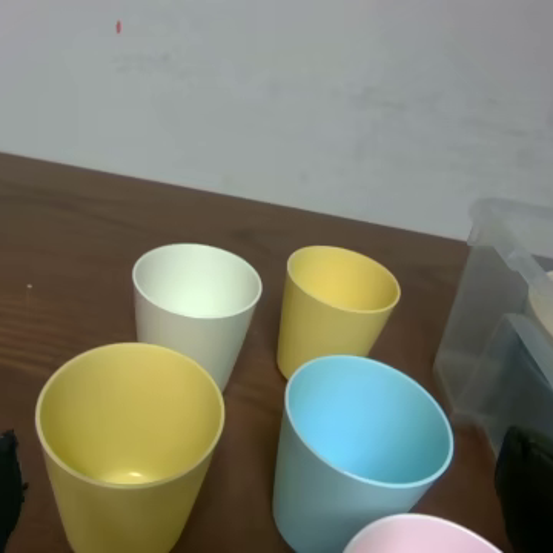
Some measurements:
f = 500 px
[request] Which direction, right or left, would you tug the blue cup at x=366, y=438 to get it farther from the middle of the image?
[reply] Right
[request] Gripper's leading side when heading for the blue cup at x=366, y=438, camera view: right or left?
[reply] Right
